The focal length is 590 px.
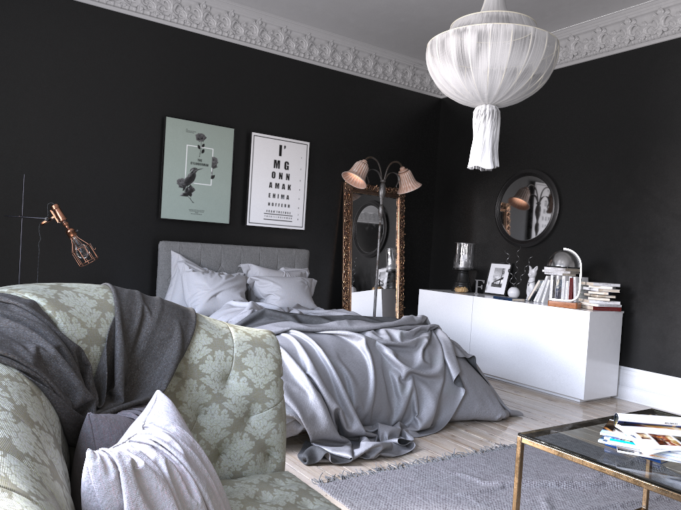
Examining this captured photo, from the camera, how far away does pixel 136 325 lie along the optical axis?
205 cm

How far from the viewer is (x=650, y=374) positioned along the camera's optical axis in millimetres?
5688

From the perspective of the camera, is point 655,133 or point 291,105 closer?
point 655,133

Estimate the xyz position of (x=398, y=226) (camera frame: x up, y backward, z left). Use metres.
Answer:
(0.54, -7.84, -0.76)

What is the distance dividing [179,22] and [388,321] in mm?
3784

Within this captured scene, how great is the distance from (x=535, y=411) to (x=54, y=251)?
4687mm

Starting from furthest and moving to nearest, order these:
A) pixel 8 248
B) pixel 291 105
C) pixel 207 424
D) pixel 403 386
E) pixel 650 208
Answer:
pixel 291 105 → pixel 650 208 → pixel 8 248 → pixel 403 386 → pixel 207 424

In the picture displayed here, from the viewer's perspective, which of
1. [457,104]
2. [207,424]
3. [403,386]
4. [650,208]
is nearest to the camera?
[207,424]

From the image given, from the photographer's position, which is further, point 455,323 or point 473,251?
point 473,251

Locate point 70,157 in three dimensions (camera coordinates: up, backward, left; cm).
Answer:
(105, -565, 258)

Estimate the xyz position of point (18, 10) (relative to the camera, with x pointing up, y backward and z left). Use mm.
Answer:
(2326, -5340, 2912)

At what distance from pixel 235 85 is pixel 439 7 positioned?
2.34 meters

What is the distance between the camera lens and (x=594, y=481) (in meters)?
3.49

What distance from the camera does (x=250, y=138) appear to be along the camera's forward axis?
6.61 metres

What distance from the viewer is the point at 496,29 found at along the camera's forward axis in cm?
320

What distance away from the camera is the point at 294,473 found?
11.2 feet

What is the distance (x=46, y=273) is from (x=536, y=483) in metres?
4.64

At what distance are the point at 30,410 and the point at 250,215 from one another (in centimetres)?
547

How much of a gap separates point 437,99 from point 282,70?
8.03ft

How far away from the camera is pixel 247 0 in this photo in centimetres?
627

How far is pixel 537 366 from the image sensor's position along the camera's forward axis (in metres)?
5.99

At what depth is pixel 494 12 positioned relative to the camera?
3.33 meters

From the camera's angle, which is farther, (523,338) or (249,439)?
(523,338)
